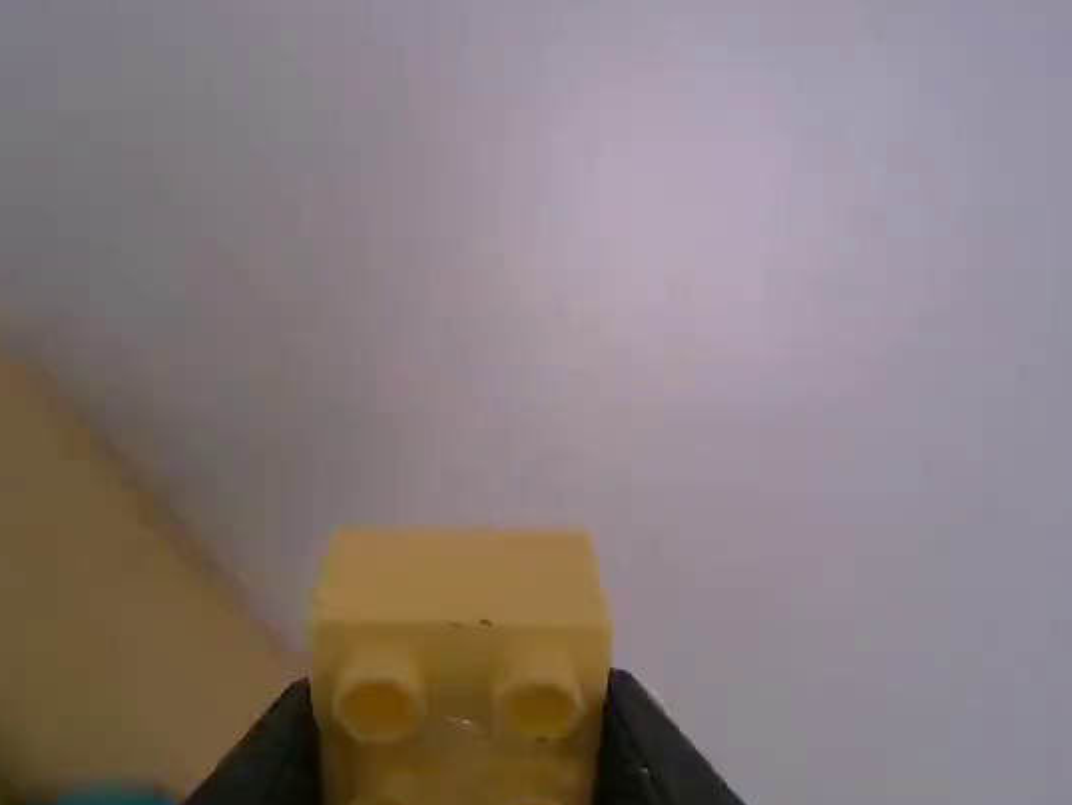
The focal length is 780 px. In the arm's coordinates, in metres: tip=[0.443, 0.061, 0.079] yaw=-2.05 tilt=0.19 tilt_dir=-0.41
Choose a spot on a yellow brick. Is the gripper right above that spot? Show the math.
Yellow brick: at (461, 596)
Going straight down, the gripper lands at: (461, 718)
Error right in the image ≈ 0.000 m
Error up in the image ≈ 0.019 m
Image right, in the arm's axes = (cos(yaw), sin(yaw)) = (cos(-2.05), sin(-2.05)) = (-0.461, -0.887)
Image up, in the arm's axes = (-sin(yaw), cos(yaw)) = (0.887, -0.461)
Move = error right × image right + error up × image up = 0.000 × (-0.461, -0.887) + 0.019 × (0.887, -0.461) = (0.017, -0.009) m
Target = tip + move = (0.443, 0.061) + (0.017, -0.009) = (0.460, 0.052) m
Distance to move = √(0.017² + (-0.009)²) = 0.019 m
Lined up (within 0.02 m)? 0.019 < 0.02, so yes
